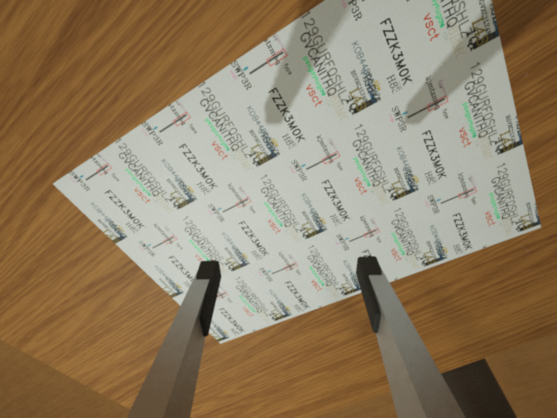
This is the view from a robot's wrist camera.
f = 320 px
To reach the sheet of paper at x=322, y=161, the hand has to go right.
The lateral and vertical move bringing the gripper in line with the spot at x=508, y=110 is 0.135 metres right and 0.063 metres up.
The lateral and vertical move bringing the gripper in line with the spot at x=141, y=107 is 0.092 metres left and 0.062 metres up.
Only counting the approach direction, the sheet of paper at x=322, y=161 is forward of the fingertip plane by 0.077 metres.
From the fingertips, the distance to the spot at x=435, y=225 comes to 0.138 metres.
